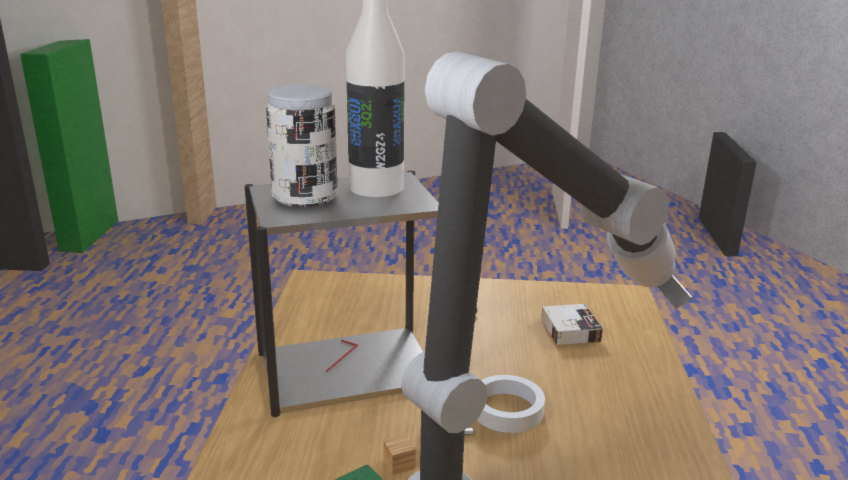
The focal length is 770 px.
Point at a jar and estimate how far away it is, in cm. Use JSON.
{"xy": [302, 145], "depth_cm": 95.6}
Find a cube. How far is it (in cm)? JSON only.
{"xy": [399, 454], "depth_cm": 92.8}
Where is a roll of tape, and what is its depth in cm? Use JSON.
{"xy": [513, 418], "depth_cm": 100.5}
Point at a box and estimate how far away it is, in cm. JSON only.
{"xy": [571, 324], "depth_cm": 122.6}
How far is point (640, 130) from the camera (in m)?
4.11
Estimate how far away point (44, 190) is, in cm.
330.9
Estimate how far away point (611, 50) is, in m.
4.22
